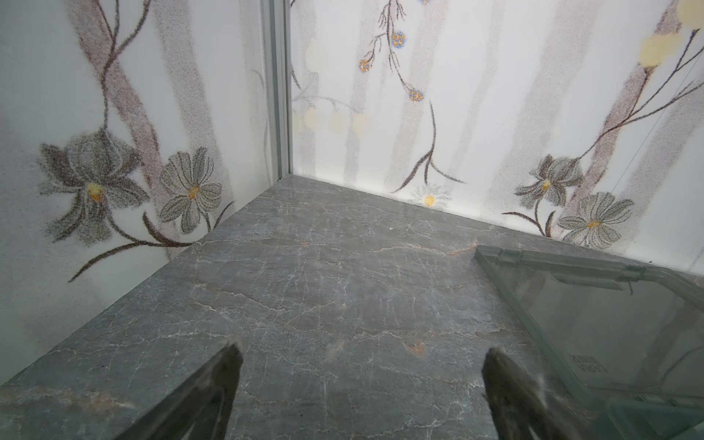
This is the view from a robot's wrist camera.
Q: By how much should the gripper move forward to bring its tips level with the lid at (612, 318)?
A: Around 0.141 m forward.
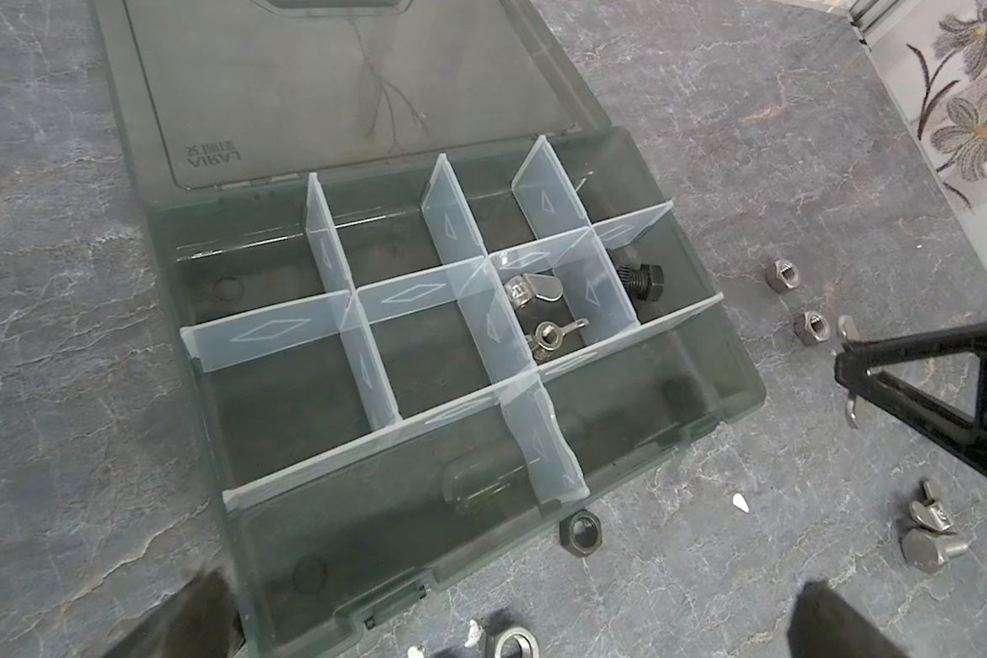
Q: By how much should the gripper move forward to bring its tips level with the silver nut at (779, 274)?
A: Around 0.340 m forward.
